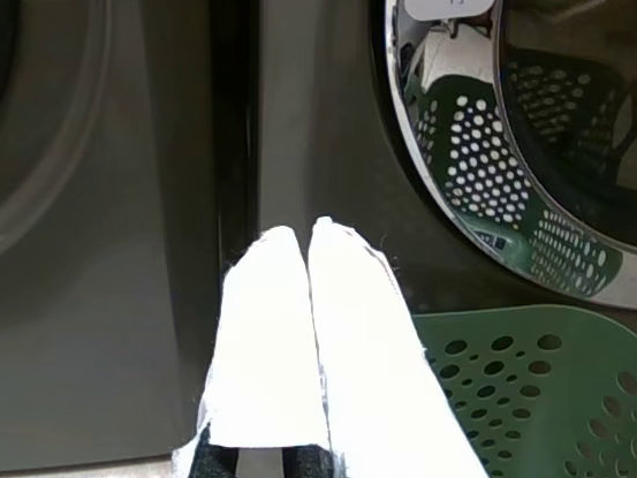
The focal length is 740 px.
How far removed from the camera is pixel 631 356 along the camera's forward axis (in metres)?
0.590

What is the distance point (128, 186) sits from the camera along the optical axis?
53.9cm

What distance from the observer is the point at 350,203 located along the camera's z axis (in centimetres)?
54.9

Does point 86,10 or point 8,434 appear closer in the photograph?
point 86,10

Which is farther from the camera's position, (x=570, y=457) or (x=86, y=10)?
(x=570, y=457)

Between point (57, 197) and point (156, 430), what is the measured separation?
0.315 meters

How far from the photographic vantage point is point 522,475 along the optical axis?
2.340 ft

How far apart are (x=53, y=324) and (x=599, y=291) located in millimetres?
445

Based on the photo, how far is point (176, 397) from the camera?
722 mm

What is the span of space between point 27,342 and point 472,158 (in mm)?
401

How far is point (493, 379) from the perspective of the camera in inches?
25.32

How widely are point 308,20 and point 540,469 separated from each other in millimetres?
466

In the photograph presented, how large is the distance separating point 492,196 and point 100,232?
11.35 inches

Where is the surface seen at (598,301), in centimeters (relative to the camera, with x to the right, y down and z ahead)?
(21.7, 4.9, 60.6)

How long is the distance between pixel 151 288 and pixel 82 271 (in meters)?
0.059

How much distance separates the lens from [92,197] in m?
0.541

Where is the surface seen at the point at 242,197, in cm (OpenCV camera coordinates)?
(-6.3, -3.4, 61.0)

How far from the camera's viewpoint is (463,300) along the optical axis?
2.048 feet

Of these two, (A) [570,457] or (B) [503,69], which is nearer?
(B) [503,69]

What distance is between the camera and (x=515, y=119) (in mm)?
493

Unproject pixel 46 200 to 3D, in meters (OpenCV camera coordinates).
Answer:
(-0.202, -0.029, 0.540)
